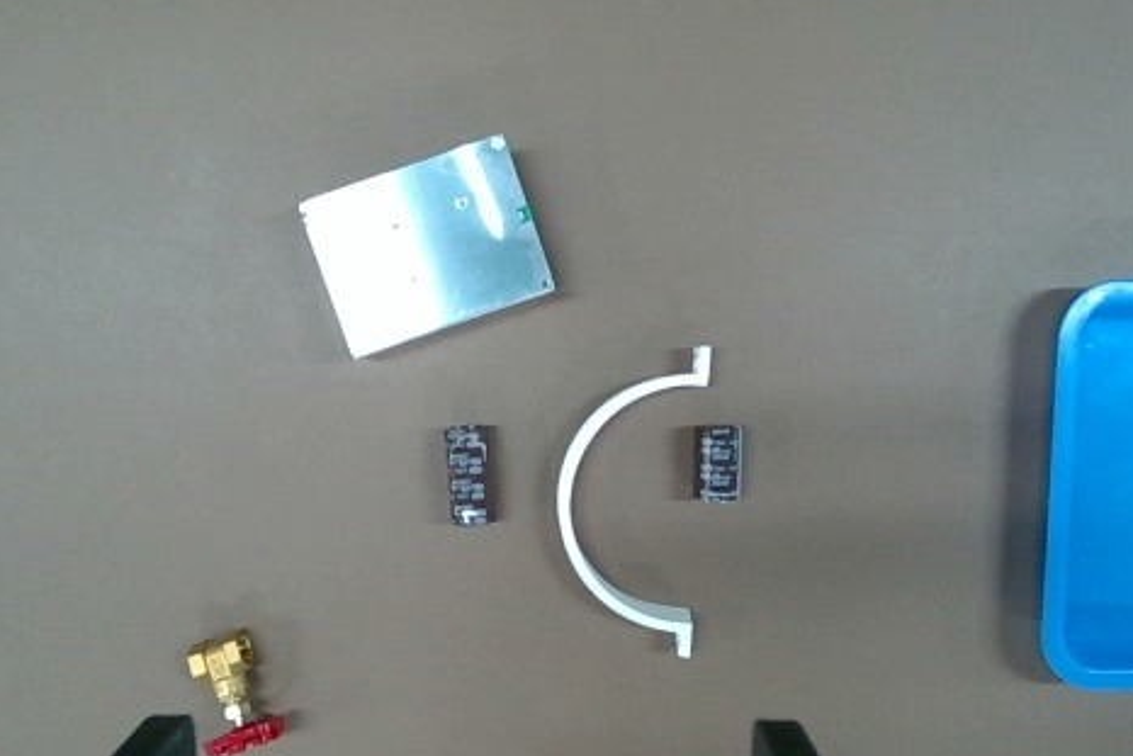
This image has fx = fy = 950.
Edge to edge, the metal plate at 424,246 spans thirteen centimetres.
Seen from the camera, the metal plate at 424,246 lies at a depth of fifty-seven centimetres.
